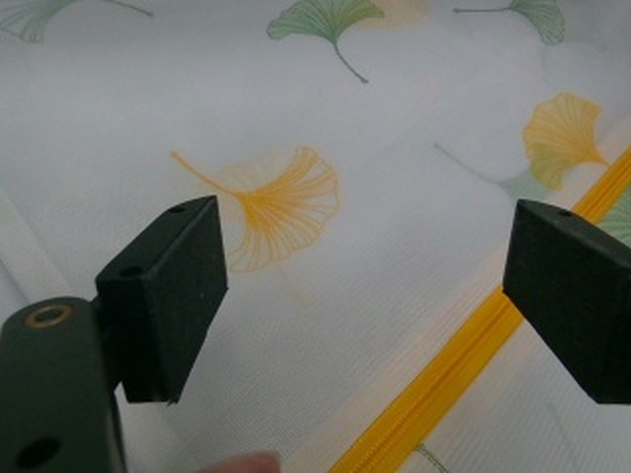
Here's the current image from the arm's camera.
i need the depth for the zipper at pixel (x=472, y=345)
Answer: Estimated at 128mm.
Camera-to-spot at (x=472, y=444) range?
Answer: Depth: 114mm.
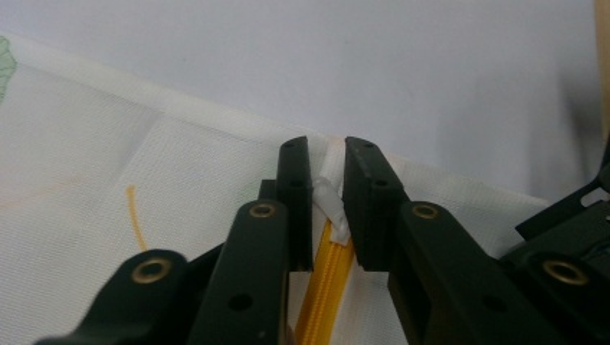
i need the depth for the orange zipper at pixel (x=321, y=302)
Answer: Estimated at 97mm.
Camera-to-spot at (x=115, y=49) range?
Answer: Depth: 126mm.
